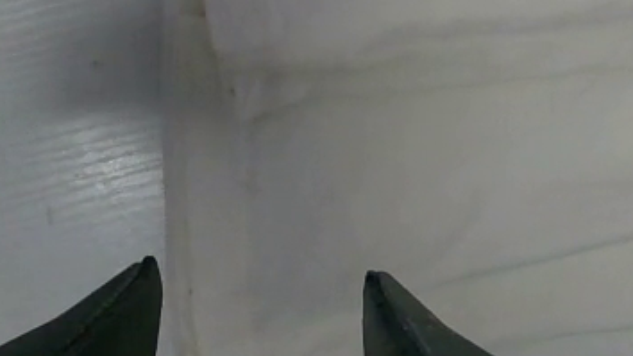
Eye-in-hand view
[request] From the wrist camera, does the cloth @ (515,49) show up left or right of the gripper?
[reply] Right
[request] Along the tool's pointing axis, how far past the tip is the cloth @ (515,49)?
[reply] About 4.5 in
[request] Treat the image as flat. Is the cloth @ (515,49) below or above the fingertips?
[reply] Above
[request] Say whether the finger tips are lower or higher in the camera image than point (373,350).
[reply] Higher
